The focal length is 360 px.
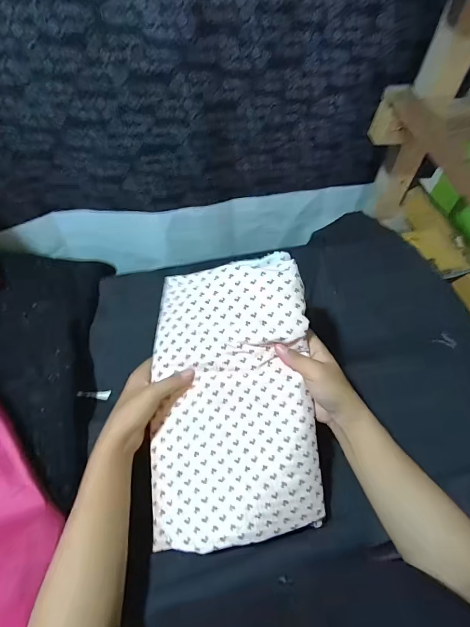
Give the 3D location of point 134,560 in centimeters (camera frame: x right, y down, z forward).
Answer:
(-10.3, 25.4, 38.2)

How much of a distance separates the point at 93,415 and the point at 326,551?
33.6 centimetres

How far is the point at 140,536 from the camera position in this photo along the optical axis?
0.397 metres

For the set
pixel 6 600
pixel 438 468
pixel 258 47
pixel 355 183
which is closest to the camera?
pixel 6 600

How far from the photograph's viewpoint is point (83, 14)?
0.470 metres

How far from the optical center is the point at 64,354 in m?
0.491

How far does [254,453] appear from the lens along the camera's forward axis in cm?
41.1

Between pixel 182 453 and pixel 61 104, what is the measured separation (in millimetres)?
546

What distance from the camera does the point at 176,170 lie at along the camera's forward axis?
2.212ft

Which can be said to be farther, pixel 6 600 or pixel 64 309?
pixel 64 309

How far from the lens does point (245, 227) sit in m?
0.834

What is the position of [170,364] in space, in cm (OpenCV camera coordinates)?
(-7.8, 6.2, 44.5)

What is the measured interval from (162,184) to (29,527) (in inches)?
22.31

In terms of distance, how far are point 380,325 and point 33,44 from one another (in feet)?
2.127

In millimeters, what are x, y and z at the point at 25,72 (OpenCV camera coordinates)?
(-301, -347, 528)

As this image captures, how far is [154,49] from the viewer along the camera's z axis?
0.510 metres

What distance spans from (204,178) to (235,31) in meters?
0.244

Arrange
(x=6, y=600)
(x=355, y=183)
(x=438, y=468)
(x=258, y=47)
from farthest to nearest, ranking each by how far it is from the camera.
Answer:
(x=355, y=183) → (x=258, y=47) → (x=438, y=468) → (x=6, y=600)

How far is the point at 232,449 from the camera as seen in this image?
0.419m

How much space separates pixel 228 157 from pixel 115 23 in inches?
10.21

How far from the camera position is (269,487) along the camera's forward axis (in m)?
0.401

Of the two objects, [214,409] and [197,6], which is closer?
[214,409]
